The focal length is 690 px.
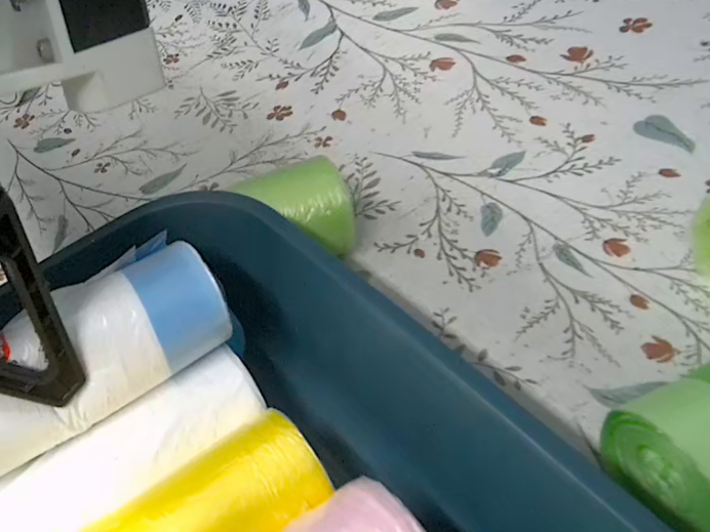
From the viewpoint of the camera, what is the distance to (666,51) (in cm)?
45.8

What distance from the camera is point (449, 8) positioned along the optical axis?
0.524 m

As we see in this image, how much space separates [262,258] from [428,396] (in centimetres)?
9.2

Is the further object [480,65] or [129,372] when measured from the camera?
[480,65]

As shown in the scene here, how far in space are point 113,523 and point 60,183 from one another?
0.904ft

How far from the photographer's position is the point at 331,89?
473 mm

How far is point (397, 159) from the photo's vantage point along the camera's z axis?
0.418 metres

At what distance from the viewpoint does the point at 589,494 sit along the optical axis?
7.91 inches

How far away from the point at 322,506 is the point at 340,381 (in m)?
0.068

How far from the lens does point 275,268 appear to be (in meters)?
0.290

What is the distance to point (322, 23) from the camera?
0.535 m

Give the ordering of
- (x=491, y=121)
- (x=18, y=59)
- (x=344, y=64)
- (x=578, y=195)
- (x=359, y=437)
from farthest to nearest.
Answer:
(x=344, y=64)
(x=491, y=121)
(x=578, y=195)
(x=359, y=437)
(x=18, y=59)

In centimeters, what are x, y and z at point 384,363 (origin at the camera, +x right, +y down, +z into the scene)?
(0.7, 3.2, 25.6)

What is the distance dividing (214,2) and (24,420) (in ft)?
1.457

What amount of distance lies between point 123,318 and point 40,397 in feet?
0.129

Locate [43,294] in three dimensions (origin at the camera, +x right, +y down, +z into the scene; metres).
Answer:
(-0.101, 0.009, 0.207)

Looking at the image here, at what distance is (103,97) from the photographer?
215 millimetres

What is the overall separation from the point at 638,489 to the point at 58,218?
32.5 centimetres

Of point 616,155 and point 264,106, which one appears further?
point 264,106

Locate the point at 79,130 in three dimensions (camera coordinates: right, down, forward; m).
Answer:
(-0.202, -0.094, 0.476)

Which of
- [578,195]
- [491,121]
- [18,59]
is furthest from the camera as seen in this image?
[491,121]

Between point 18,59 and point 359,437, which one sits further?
point 359,437

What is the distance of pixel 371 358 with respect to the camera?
261 millimetres
